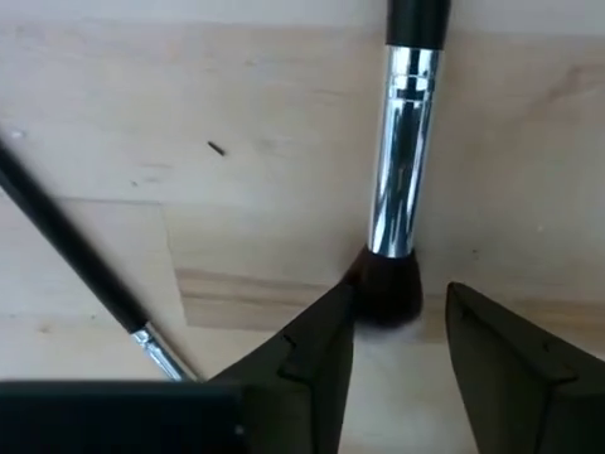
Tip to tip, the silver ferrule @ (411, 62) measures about 4.7 centimetres.
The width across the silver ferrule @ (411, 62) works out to 1.0 centimetres.
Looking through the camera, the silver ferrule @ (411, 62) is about 8.3 centimetres away.
